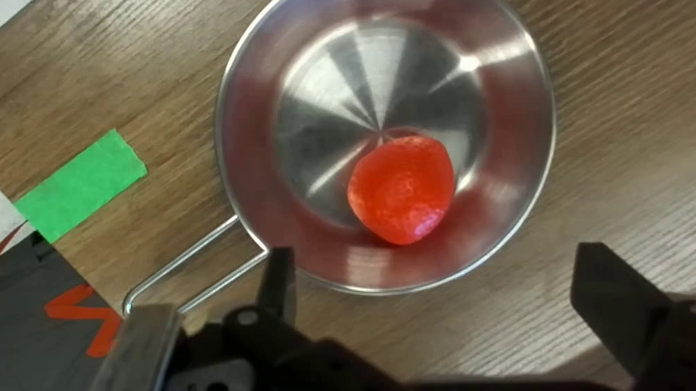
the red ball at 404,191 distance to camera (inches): 9.2
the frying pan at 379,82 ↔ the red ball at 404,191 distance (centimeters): 5.0
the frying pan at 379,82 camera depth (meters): 0.234
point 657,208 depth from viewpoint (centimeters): 25.9
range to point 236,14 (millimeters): 227
